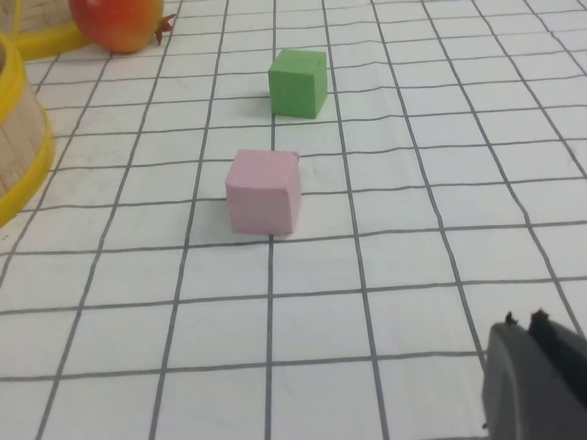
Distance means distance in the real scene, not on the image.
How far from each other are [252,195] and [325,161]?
0.271ft

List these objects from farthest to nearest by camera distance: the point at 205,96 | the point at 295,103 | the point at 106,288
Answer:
the point at 205,96 > the point at 295,103 > the point at 106,288

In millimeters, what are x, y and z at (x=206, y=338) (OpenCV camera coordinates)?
(-42, 57, 266)

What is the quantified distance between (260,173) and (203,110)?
14.3 centimetres

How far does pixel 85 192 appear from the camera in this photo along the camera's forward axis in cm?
35.8

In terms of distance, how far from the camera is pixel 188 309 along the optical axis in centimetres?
28.0

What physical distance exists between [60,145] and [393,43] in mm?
284

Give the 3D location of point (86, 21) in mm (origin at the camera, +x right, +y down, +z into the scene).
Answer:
(-172, -165, 471)

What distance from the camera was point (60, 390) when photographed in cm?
25.0

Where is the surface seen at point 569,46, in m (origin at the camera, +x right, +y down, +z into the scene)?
(0.226, -0.143, 0.456)

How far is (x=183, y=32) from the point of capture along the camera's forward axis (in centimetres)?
53.2

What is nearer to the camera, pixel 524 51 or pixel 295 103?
pixel 295 103

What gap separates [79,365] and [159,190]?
12.9 centimetres

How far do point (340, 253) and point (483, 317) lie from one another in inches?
3.18

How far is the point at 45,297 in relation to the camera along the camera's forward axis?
29.3cm

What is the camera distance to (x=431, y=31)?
0.496 m

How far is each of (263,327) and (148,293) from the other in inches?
2.60

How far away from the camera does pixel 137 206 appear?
0.344 meters

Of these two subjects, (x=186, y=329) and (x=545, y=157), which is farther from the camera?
(x=545, y=157)

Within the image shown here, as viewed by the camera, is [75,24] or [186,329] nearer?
[186,329]

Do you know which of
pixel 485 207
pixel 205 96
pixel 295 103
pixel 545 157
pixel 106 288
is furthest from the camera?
pixel 205 96

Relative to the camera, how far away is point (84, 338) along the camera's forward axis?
0.271m

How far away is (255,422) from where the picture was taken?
0.232 m
